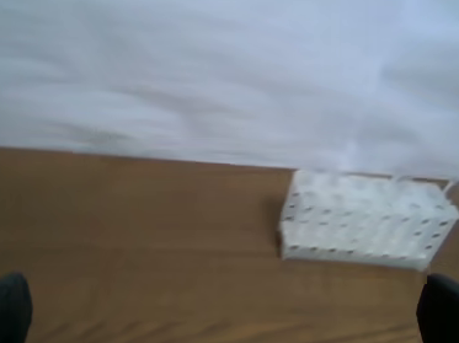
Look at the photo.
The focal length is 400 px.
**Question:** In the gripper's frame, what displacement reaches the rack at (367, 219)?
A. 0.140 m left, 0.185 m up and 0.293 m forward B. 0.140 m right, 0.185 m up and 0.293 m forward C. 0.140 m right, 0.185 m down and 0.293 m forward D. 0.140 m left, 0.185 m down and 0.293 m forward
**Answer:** C

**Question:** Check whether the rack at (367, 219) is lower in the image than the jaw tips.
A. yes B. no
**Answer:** B

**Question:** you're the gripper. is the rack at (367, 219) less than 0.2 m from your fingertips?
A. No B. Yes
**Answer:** A

